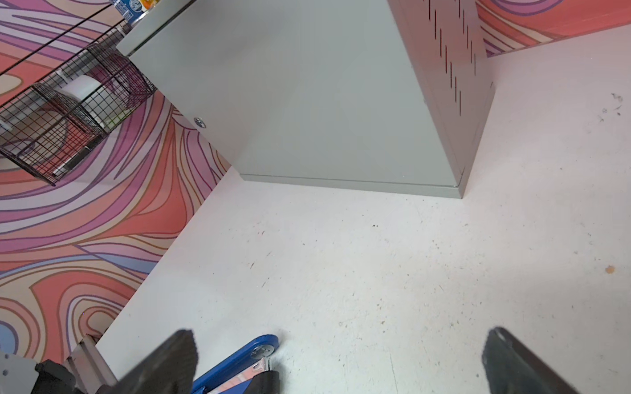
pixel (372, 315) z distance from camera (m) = 0.35
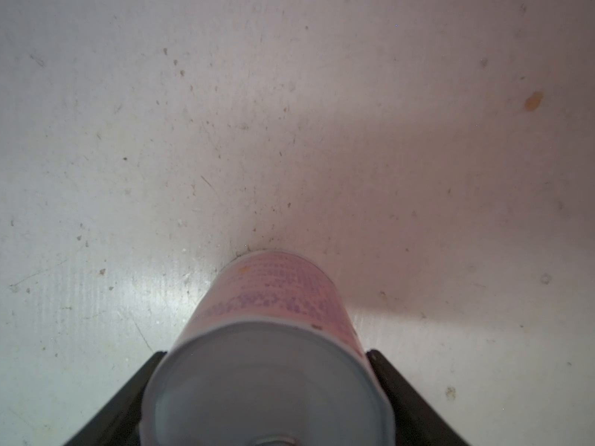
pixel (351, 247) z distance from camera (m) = 0.13
